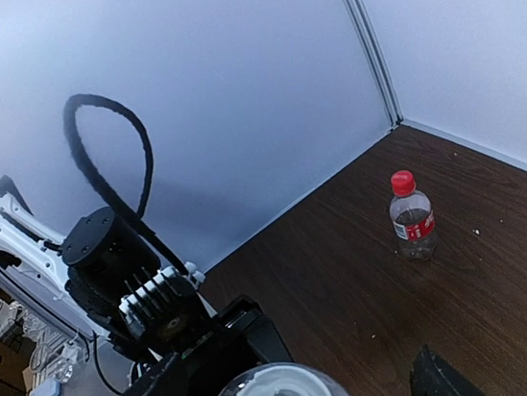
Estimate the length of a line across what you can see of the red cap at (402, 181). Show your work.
Actual span ≈ 3.1 cm
Opposite edges: (401, 171), (405, 195)
Span in the image = √((405 − 401)² + (195 − 171)²) = 24 px
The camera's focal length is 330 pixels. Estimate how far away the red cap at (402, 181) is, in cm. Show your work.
Distance from the camera = focal length × actual span / span in the image = 330 × 3.1 / 24 = 42.6 cm
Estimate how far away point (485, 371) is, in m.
0.320
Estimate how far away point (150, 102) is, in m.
0.555
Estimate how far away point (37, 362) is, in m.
0.673
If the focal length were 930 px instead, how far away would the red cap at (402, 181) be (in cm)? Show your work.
Distance from the camera = focal length × actual span / span in the image = 930 × 3.1 / 24 = 120.1 cm
